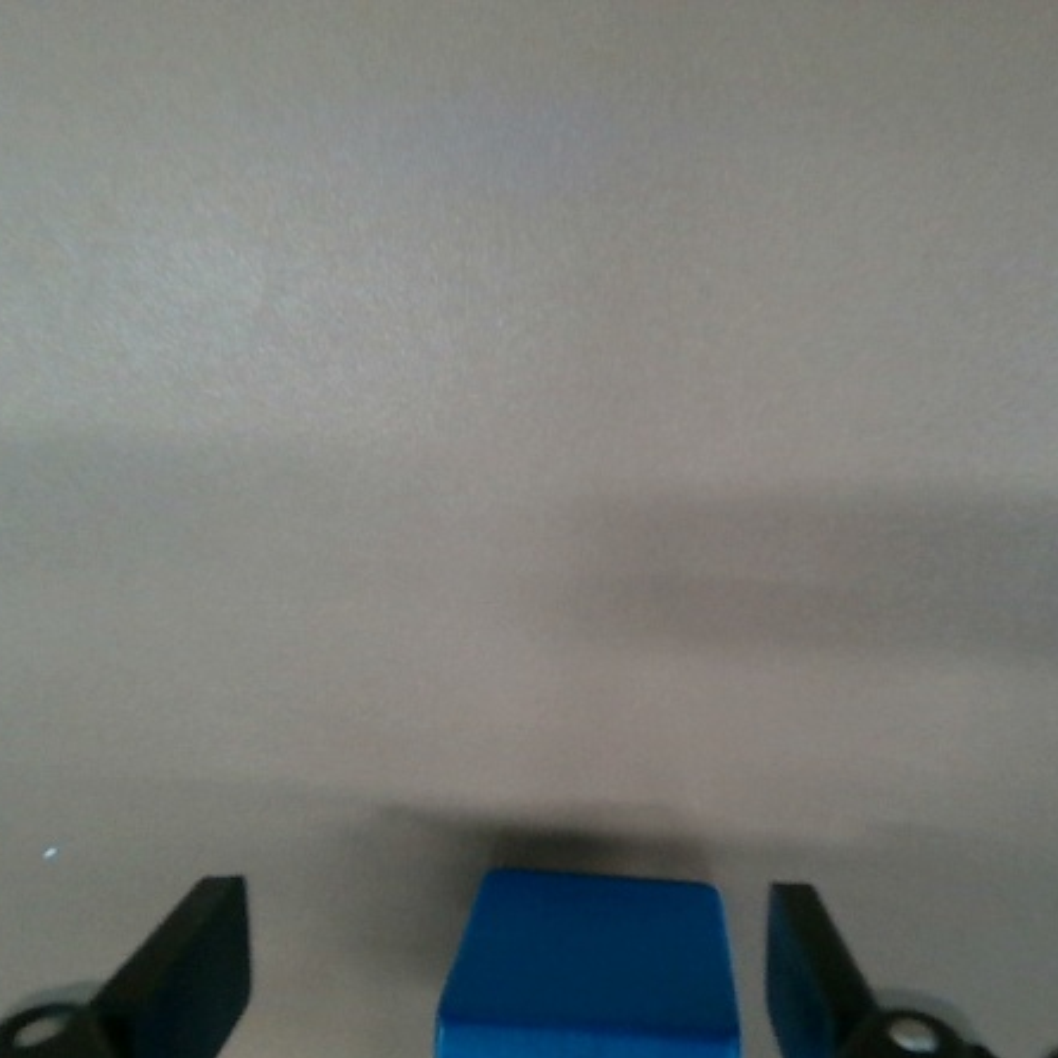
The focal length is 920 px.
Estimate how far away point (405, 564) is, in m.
0.180
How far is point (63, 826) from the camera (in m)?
0.196
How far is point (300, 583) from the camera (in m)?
0.183
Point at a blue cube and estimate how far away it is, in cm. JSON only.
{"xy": [586, 999], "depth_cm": 14.6}
